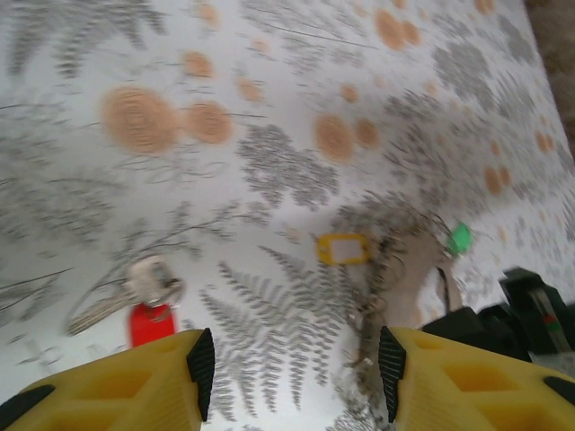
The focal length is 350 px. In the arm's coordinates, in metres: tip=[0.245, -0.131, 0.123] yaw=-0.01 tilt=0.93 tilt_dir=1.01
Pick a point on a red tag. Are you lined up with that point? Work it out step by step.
Red tag: pixel (150, 323)
Going straight down, the gripper lands at: (174, 336)
Gap right in the image ≈ -0.013 m
Gap up in the image ≈ 0.006 m
Image right, in the arm's axes = (cos(yaw), sin(yaw)) = (cos(-0.01), sin(-0.01)) = (1.000, -0.010)
Image up, in the arm's axes = (-sin(yaw), cos(yaw)) = (0.010, 1.000)
Move = gap right × image right + gap up × image up = -0.013 × (1.000, -0.010) + 0.006 × (0.010, 1.000) = (-0.013, 0.006) m
Goal = tip + move = (0.245, -0.131) + (-0.013, 0.006) = (0.232, -0.125) m
Distance to move = √((-0.013)² + 0.006²) = 0.014 m
Lined up (within 0.02 m)? 0.014 < 0.02, so yes
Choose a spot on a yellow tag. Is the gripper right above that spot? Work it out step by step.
Yellow tag: pixel (338, 249)
Going straight down, the gripper lands at: (174, 336)
Gap right in the image ≈ 0.114 m
Gap up in the image ≈ 0.058 m
Image right, in the arm's axes = (cos(yaw), sin(yaw)) = (cos(-0.01), sin(-0.01)) = (1.000, -0.010)
Image up, in the arm's axes = (-sin(yaw), cos(yaw)) = (0.010, 1.000)
Move = gap right × image right + gap up × image up = 0.114 × (1.000, -0.010) + 0.058 × (0.010, 1.000) = (0.115, 0.057) m
Goal = tip + move = (0.245, -0.131) + (0.115, 0.057) = (0.360, -0.074) m
Distance to move = √(0.115² + 0.057²) = 0.128 m
Lined up (within 0.02 m)? 0.128 ≥ 0.02, so no
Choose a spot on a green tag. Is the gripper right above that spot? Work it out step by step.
Green tag: pixel (460, 241)
Going straight down, the gripper lands at: (174, 336)
Gap right in the image ≈ 0.277 m
Gap up in the image ≈ 0.083 m
Image right, in the arm's axes = (cos(yaw), sin(yaw)) = (cos(-0.01), sin(-0.01)) = (1.000, -0.010)
Image up, in the arm's axes = (-sin(yaw), cos(yaw)) = (0.010, 1.000)
Move = gap right × image right + gap up × image up = 0.277 × (1.000, -0.010) + 0.083 × (0.010, 1.000) = (0.278, 0.080) m
Goal = tip + move = (0.245, -0.131) + (0.278, 0.080) = (0.523, -0.051) m
Distance to move = √(0.278² + 0.080²) = 0.289 m
Lined up (within 0.02 m)? 0.289 ≥ 0.02, so no
